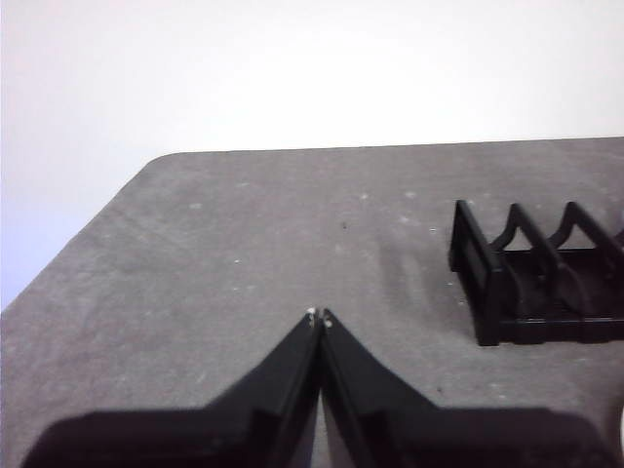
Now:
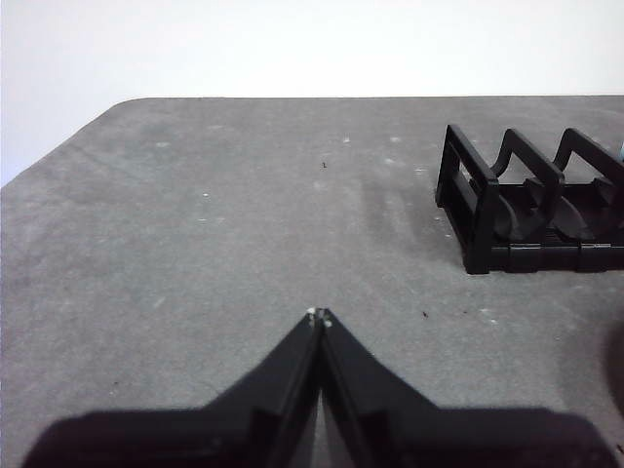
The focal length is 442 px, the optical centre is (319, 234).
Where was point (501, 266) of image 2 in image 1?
[510, 337]
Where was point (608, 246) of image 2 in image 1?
[609, 320]
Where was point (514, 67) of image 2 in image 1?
[524, 115]
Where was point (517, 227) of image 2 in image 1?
[523, 300]
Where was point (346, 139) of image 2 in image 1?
[364, 196]
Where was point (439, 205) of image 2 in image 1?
[452, 269]
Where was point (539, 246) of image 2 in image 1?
[543, 320]
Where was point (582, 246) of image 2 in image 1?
[584, 320]
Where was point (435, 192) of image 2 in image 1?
[448, 255]
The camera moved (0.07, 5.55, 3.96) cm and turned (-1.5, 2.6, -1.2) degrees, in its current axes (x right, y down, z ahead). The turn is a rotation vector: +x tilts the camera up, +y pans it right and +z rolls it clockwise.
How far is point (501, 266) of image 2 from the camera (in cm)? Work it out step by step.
Same point in image 1: (510, 337)
Lens distortion: small
With the camera's turn undone = (510, 337) rotated by (1.5, -2.6, 1.2) degrees = (484, 327)
Shift in y = 327 - 266 = 61 px
Pixels from centre = 327 - 234 = 93 px
Depth = (focal length * move down - pixels from centre * move ahead) / shift = (442 * 5.55 - 93 * 3.96) / 61 = (2453.1 - 368.28) / 61 = 2084.82 / 61 = 34.2 cm
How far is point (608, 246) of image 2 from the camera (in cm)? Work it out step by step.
Same point in image 1: (609, 320)
Lens distortion: small
With the camera's turn undone = (609, 320) rotated by (1.5, -2.6, 1.2) degrees = (578, 311)
Shift in y = 311 - 246 = 65 px
Pixels from centre = 311 - 234 = 77 px
Depth = (focal length * move down - pixels from centre * move ahead) / shift = (442 * 5.55 - 77 * 3.96) / 65 = (2453.1 - 304.92) / 65 = 2148.18 / 65 = 33.0 cm
